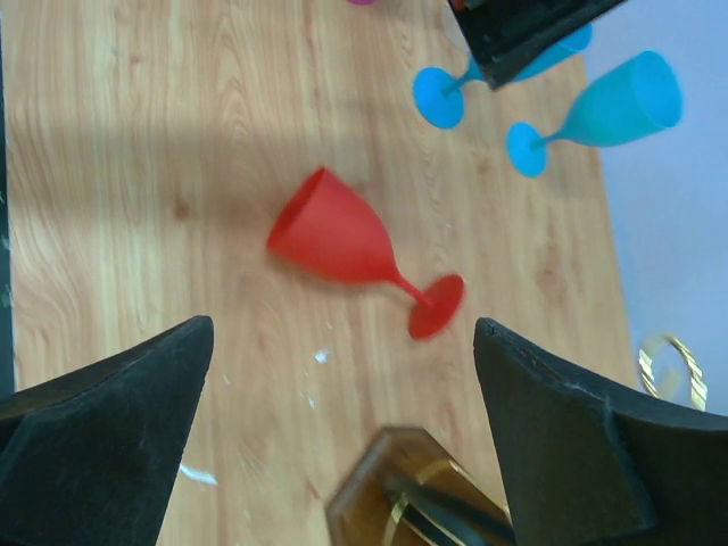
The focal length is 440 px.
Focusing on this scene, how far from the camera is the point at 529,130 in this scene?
1.922ft

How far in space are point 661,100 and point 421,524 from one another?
0.493m

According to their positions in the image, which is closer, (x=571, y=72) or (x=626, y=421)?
(x=626, y=421)

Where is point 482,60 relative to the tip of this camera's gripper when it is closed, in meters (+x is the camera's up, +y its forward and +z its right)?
(0.114, 0.050, 0.062)

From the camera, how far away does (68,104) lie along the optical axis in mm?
337

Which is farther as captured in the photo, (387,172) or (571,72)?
(571,72)

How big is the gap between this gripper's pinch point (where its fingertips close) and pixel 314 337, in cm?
26.3

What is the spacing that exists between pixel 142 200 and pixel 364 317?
22.1 centimetres

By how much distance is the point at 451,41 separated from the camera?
0.541m

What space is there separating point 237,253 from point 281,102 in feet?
0.504

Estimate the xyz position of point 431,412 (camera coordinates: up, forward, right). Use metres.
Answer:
(-0.146, 0.455, 0.073)

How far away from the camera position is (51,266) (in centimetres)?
31.7

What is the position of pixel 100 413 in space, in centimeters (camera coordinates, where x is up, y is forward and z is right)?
(-2.8, 8.5, -5.0)

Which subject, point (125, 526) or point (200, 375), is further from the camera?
point (200, 375)

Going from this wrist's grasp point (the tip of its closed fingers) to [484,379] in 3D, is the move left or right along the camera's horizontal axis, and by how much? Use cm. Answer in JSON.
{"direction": "right", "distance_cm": 4.5}

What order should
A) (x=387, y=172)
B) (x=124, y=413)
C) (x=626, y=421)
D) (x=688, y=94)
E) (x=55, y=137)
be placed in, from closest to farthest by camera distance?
(x=626, y=421) → (x=124, y=413) → (x=55, y=137) → (x=387, y=172) → (x=688, y=94)

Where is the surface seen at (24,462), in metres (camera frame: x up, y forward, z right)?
(-0.029, 0.066, -0.051)

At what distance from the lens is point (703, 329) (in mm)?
562

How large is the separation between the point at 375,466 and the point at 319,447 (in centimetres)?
5.6

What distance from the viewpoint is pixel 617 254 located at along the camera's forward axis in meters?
0.645

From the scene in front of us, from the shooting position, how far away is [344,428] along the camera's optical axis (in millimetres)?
407

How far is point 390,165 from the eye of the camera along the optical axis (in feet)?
1.549

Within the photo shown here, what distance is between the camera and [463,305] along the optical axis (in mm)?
494

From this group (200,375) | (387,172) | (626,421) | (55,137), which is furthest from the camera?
(387,172)

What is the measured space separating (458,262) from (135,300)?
32.8 centimetres

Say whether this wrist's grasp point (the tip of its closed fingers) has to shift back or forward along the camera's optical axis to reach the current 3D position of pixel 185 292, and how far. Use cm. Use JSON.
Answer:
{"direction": "forward", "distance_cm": 20.9}

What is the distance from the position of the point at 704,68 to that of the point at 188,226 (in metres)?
0.631
